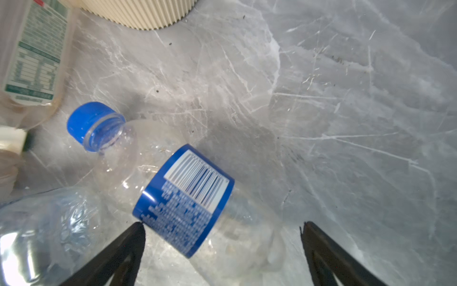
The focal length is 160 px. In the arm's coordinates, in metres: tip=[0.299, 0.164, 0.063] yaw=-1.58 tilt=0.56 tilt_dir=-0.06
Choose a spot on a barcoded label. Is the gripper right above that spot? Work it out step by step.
Barcoded label: pixel (165, 211)
Going straight down, the gripper lands at: (219, 204)
Offset right in the image: about -0.031 m
Offset up in the image: about 0.012 m (measured parallel to the ground, though from here the point appears below the landing spot)
Image right, in the arm's axes = (cos(yaw), sin(yaw)) = (cos(-1.58), sin(-1.58)) = (-0.009, -1.000)
Image up, in the arm's axes = (-sin(yaw), cos(yaw)) = (1.000, -0.009)
Move = offset right * image right + offset up * image up = -0.031 * (-0.009, -1.000) + 0.012 * (1.000, -0.009) = (0.012, 0.031) m
Target = tip + move = (0.299, 0.164) + (0.012, 0.031) = (0.311, 0.195) m
Length of the move = sqrt(0.012^2 + 0.031^2) = 0.033 m
Lined up (within 0.02 m)? 0.033 >= 0.02, so no
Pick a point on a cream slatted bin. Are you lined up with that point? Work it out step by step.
Cream slatted bin: pixel (138, 14)
Going straight down, the gripper lands at: (219, 204)
Offset right in the image: about -0.067 m
Offset up in the image: about 0.150 m
Image right, in the arm's axes = (cos(yaw), sin(yaw)) = (cos(-1.58), sin(-1.58)) = (-0.009, -1.000)
Image up, in the arm's axes = (-sin(yaw), cos(yaw)) = (1.000, -0.009)
Move = offset right * image right + offset up * image up = -0.067 * (-0.009, -1.000) + 0.150 * (1.000, -0.009) = (0.151, 0.066) m
Target = tip + move = (0.299, 0.164) + (0.151, 0.066) = (0.450, 0.230) m
Length of the move = sqrt(0.151^2 + 0.066^2) = 0.165 m
Lined up (within 0.02 m)? 0.165 >= 0.02, so no
